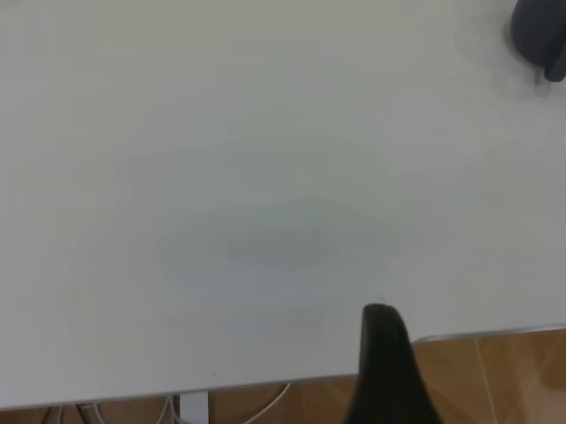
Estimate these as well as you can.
Estimate the true distance between the grey cup at (539,36) and the spot at (284,211). Answer in cm.
=> 31.0 cm
Estimate the true distance between the spot at (25,375) and the spot at (479,351). Answer in cm.
=> 112.5 cm
Estimate the true distance between the spot at (149,291) and the spot at (494,370). Answer in cm.
=> 107.5 cm
Estimate the true distance between the spot at (529,410) and the spot at (24,194). Answer in cm.
=> 121.0 cm
Does the gap between the lens and the grey cup at (539,36) exceed 30 cm? True or false?
=> True
Camera-to-spot at (149,291) range (cm)?
=> 48.8 cm
